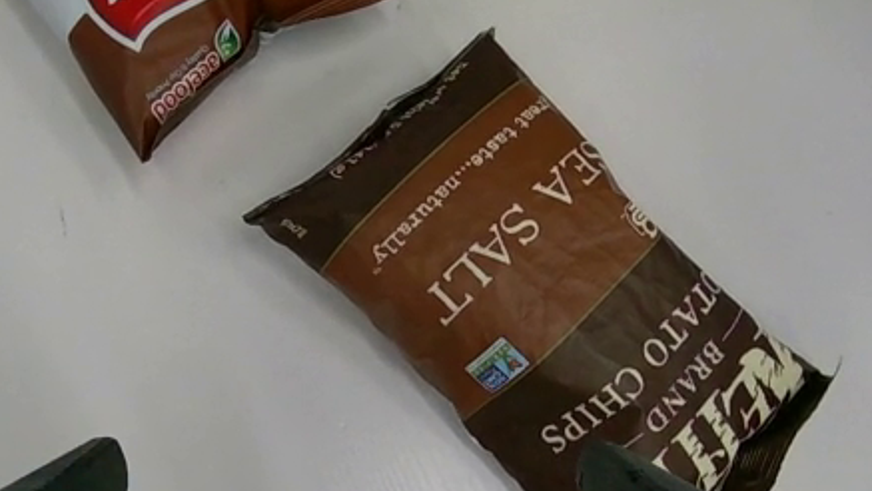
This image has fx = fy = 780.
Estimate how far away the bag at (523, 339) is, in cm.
36.2
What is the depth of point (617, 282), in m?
0.351
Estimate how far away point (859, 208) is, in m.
0.457
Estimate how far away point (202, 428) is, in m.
0.381
